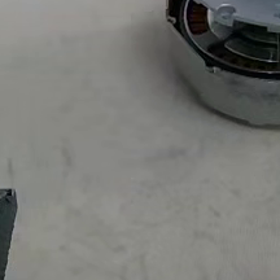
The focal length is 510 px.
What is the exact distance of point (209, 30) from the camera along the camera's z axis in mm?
189

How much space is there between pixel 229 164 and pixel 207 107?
0.101ft

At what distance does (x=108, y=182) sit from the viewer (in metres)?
0.18

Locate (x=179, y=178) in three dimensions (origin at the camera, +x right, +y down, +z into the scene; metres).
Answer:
(0.014, 0.014, 0.182)

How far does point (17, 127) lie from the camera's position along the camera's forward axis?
7.97 inches

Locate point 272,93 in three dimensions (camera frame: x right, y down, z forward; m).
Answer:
(0.045, -0.016, 0.177)

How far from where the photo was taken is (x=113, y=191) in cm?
17.9

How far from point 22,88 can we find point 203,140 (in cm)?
8.0

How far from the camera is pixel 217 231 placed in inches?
6.54

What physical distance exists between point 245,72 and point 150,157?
1.79 inches

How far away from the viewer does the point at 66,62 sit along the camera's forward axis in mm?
229

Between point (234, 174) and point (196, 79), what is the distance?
3.8 cm

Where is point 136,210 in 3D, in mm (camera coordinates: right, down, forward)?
(-1, 24, 173)

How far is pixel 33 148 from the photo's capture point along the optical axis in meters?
0.20

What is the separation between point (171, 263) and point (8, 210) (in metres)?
0.07

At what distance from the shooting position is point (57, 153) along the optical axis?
0.631ft

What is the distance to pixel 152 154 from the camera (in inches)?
7.48
